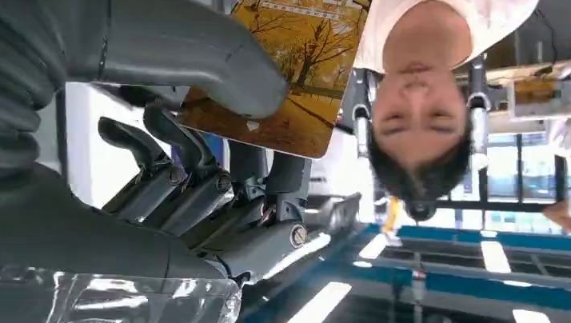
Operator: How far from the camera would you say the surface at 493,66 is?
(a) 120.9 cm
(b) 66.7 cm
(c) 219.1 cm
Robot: (c)
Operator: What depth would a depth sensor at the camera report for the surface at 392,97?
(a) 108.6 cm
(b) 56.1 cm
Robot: (b)
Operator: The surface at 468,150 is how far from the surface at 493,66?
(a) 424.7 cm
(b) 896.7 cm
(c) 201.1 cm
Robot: (c)
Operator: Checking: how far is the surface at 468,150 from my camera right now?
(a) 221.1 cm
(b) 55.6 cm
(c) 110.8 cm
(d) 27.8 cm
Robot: (b)
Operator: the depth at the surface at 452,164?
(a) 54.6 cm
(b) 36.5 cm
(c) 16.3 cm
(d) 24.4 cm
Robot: (a)
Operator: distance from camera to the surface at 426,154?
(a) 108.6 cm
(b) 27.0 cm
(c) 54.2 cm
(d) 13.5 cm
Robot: (c)
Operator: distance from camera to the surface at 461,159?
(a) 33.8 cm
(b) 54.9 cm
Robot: (b)
